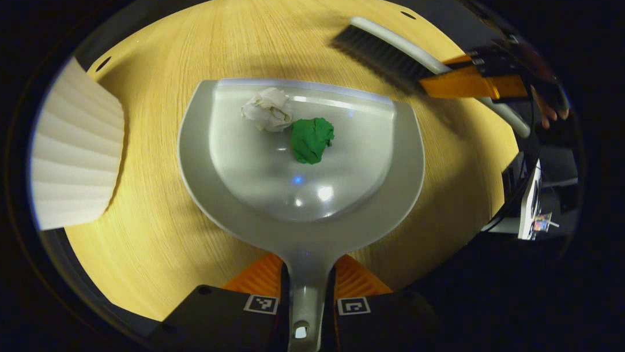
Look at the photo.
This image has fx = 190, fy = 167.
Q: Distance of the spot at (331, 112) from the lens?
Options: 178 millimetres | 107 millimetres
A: 178 millimetres
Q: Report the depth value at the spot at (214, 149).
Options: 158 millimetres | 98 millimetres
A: 158 millimetres
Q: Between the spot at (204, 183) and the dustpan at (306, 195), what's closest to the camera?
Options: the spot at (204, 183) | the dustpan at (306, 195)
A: the spot at (204, 183)
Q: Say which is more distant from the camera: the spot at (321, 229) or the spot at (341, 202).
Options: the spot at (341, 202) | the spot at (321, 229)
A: the spot at (341, 202)
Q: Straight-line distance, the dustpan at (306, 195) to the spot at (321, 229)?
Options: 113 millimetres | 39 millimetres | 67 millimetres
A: 39 millimetres
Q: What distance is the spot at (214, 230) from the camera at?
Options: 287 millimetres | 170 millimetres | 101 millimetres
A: 170 millimetres
